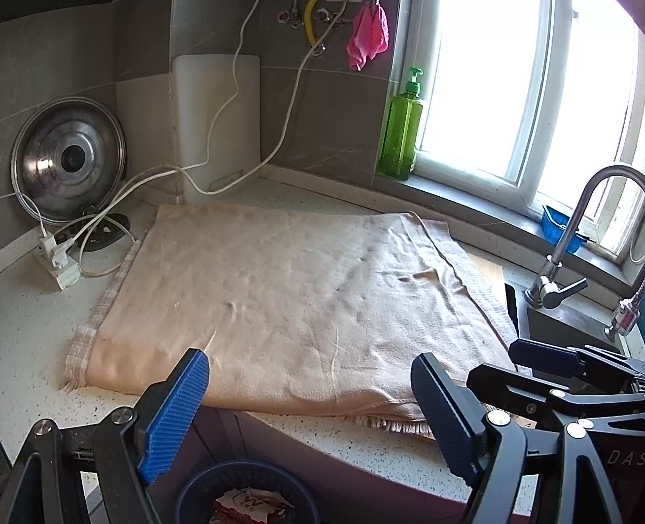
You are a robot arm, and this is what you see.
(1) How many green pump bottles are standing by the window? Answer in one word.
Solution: One
(2) Which one is closer to the lens, the surface at (x=217, y=291) or the surface at (x=401, y=384), in this image?
Solution: The surface at (x=401, y=384)
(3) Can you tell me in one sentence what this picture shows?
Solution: A peach-coloured cloth is spread over a kitchen counter beside a sink and window, with black gripper arms reaching in from the bottom of the view.
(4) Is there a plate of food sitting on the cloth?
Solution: No, there is no plate of food on the cloth.
(5) Determine the distance from the peach cloth @ (x=285, y=297) to the pot lid @ (x=70, y=160).
Solution: 55.5 centimetres
